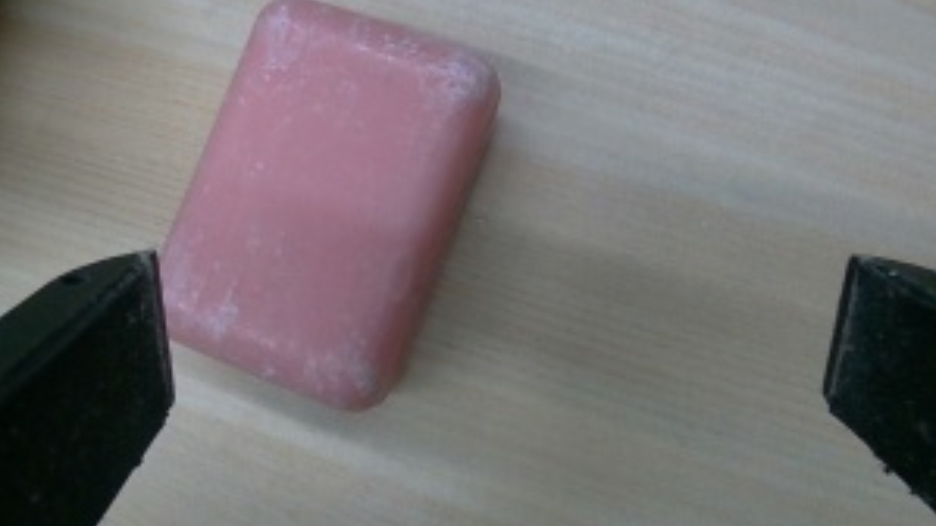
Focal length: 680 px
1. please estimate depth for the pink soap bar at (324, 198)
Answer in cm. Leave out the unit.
13.3
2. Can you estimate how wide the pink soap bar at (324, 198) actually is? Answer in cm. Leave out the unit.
5.2
